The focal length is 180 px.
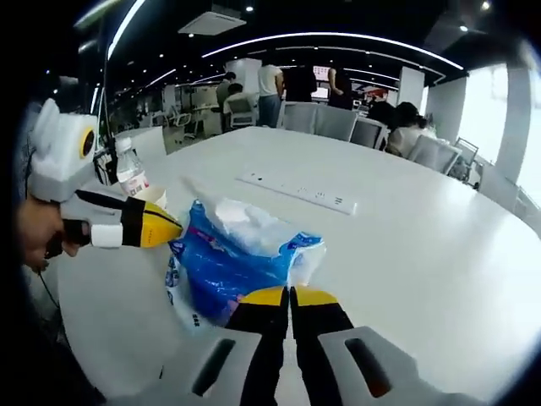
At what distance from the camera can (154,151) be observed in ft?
5.001

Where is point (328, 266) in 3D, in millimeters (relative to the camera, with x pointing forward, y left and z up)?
(250, -65, -88)

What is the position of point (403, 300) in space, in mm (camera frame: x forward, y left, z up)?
(192, -173, -136)

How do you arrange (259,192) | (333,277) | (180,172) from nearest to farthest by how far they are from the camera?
1. (333,277)
2. (259,192)
3. (180,172)

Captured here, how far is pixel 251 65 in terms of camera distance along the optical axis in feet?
11.185

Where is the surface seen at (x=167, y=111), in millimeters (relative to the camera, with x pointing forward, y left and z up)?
(3525, 3136, 2568)

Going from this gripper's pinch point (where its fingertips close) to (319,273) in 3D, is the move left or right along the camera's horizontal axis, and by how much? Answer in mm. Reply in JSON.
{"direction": "right", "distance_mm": 39}

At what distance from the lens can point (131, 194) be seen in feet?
0.757

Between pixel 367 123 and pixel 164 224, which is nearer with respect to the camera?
pixel 164 224

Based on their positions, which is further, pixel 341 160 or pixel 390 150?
pixel 390 150

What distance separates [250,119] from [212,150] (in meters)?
2.145

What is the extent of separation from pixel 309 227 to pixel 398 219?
0.214m

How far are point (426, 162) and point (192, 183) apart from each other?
133.7 cm

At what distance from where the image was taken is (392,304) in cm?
19.0

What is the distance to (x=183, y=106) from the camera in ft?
12.161

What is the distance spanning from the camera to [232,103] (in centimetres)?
229.5

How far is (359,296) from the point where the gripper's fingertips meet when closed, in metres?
0.137

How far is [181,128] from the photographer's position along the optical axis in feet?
11.608

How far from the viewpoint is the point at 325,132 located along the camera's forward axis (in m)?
1.037

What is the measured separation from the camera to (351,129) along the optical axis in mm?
894

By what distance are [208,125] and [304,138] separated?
3647 millimetres

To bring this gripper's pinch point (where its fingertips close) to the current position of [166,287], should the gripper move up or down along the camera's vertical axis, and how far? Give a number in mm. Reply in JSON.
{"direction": "down", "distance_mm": 55}

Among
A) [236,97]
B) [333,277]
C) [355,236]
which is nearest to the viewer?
[333,277]

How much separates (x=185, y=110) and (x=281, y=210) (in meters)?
4.989

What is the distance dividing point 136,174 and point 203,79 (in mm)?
5502

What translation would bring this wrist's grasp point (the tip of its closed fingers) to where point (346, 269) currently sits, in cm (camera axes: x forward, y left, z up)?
(11.7, -8.0, -3.8)

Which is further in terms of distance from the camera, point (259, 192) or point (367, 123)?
point (367, 123)
